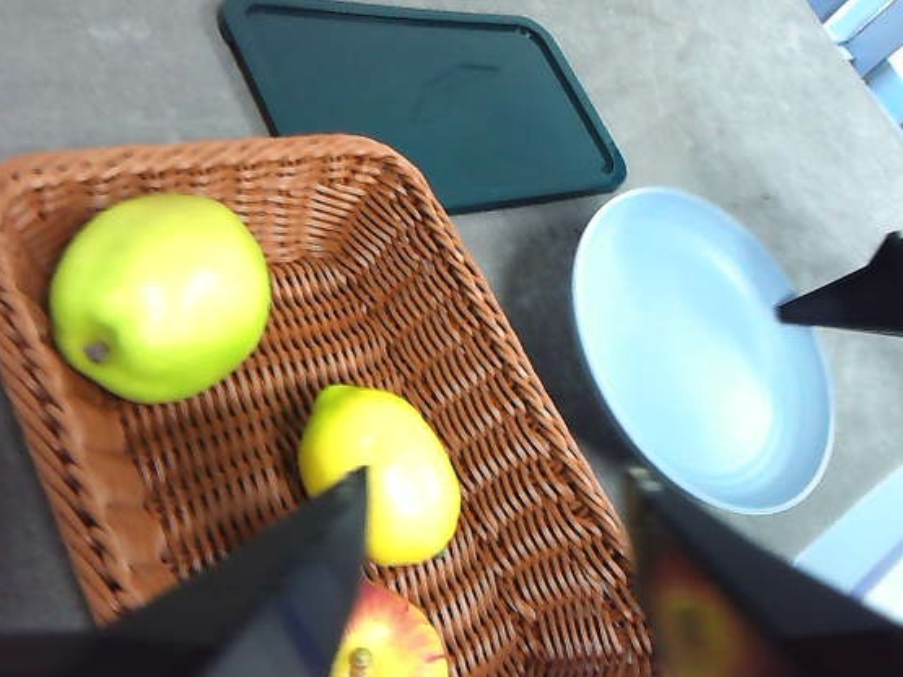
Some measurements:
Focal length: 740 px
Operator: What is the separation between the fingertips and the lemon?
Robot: The lemon is 0.17 meters away.
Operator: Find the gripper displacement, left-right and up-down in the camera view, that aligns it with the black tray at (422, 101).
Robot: 0.05 meters left and 0.05 meters up, then it's aligned.
